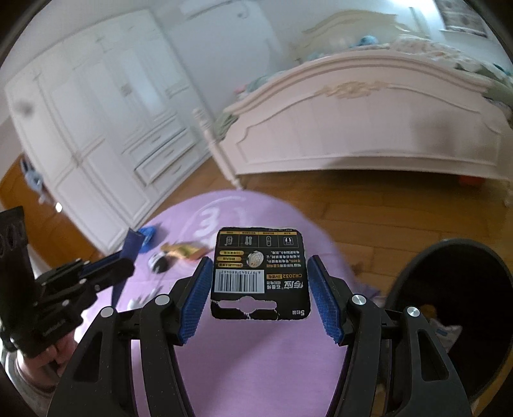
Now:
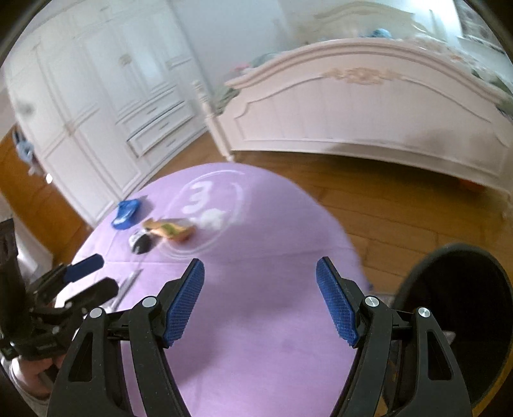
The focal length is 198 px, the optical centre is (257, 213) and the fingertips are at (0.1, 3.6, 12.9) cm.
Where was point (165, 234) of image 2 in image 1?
[181, 255]
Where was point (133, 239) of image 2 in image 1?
[152, 261]
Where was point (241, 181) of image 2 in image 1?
[244, 206]
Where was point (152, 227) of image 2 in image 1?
[169, 249]
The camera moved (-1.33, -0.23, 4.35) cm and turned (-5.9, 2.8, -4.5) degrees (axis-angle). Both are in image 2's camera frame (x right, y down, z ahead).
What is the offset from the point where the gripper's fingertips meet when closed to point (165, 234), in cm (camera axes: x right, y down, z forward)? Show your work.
Match in image 1: (181, 255)
Lens distortion: small
Corrected for the turn = (181, 255) rotated by (5.9, -2.8, 4.5) degrees = (169, 228)
Shift in y = 228 - 234 = -6 px, too small to triangulate
Depth ≈ 24.6 cm
Right of the camera ≈ -12.5 cm
Down from the camera ≈ 2.8 cm
Offset = (right, down, depth) - fingertips = (-12.5, 2.8, 24.6) - (0.1, 3.6, 12.9) = (-12.6, -0.8, 11.7) cm
If I closed now, would that point be between the fingertips? no
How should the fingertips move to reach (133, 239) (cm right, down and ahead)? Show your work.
Match in image 1: (152, 261)
Lens distortion: too large to triangulate
Depth ≈ 25.6 cm
Right of the camera ≈ -18.8 cm
Down from the camera ≈ 3.9 cm
Offset = (right, down, depth) - fingertips = (-18.8, 3.9, 25.6) - (0.1, 3.6, 12.9) = (-18.9, 0.3, 12.7) cm
If I closed now, would that point be between the fingertips? no
